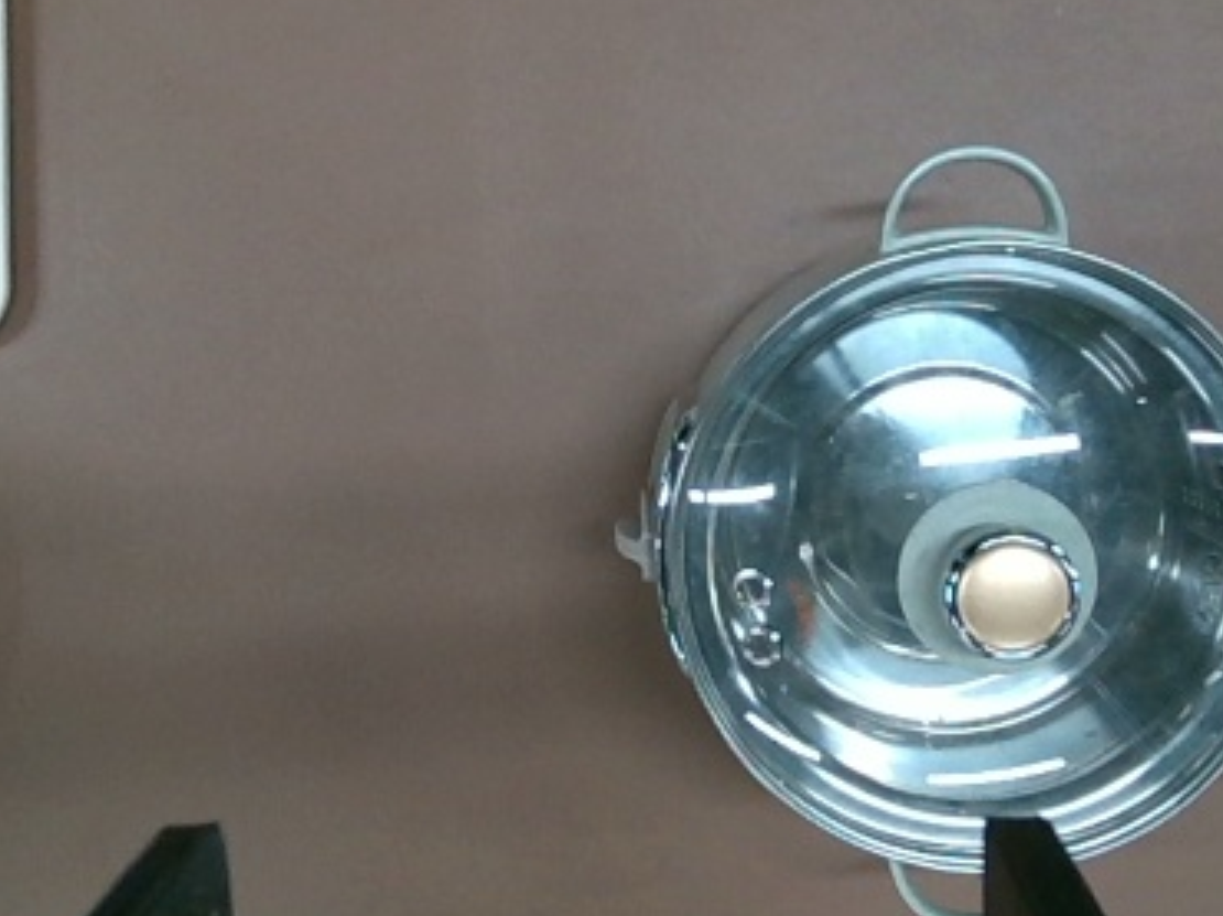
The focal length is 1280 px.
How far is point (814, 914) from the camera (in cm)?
62.7
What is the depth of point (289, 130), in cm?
61.3
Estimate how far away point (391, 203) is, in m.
0.614
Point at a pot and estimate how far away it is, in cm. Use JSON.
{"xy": [966, 537], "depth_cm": 44.5}
